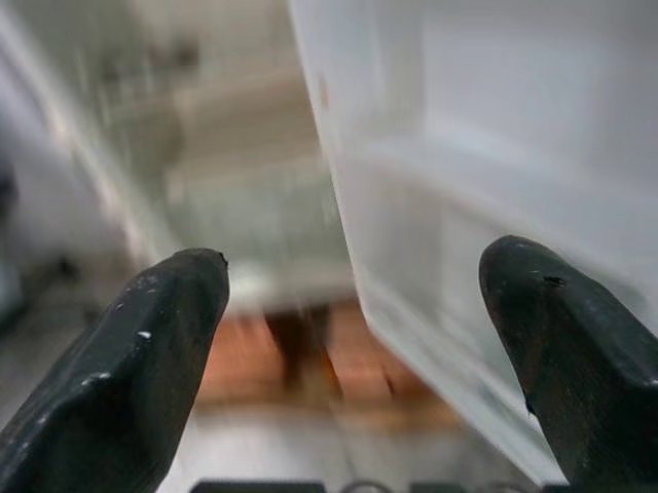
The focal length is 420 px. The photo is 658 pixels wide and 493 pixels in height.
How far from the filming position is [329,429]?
85.2 centimetres

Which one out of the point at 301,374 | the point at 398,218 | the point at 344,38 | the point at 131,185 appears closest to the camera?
the point at 344,38

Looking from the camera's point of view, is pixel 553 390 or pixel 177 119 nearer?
pixel 553 390

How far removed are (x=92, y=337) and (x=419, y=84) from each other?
1.300 feet

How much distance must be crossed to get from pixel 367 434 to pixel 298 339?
0.822 ft

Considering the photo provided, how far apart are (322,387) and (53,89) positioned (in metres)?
0.699

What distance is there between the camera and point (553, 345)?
0.241 ft

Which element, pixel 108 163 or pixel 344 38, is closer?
pixel 344 38

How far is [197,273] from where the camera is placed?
86 mm

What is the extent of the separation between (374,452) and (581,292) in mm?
853

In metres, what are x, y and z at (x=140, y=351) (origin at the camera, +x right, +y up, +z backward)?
(-0.028, -0.015, -0.061)

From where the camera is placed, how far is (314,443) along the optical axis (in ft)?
2.750

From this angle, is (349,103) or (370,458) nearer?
(349,103)

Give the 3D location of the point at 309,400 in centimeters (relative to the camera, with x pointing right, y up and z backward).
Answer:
(-4.4, -32.5, -87.9)

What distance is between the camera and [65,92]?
1.899 ft

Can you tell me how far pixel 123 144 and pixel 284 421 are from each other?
24.20 inches

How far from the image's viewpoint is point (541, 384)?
3.11 inches

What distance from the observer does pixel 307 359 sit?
92.6cm

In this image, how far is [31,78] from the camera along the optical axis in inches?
21.36

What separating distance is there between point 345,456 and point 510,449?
0.442 metres

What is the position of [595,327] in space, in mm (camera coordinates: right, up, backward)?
(41, -13, -64)

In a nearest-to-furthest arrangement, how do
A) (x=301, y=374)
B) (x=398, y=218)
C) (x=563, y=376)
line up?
(x=563, y=376) → (x=398, y=218) → (x=301, y=374)

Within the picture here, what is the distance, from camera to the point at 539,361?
0.259ft
